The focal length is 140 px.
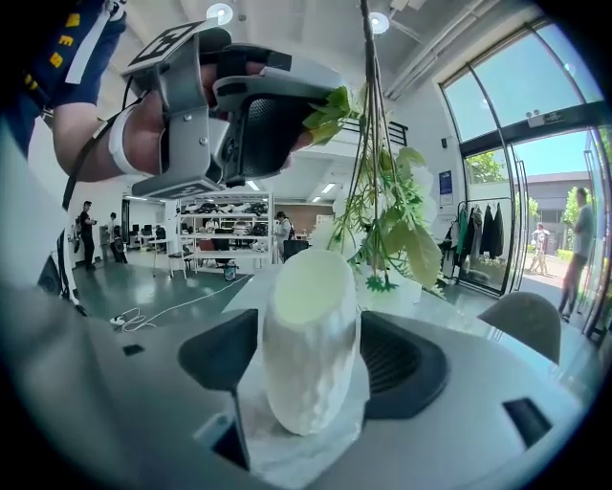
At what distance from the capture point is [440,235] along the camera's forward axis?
2.05 meters

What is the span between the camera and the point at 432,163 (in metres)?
2.02

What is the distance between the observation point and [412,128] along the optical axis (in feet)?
7.37
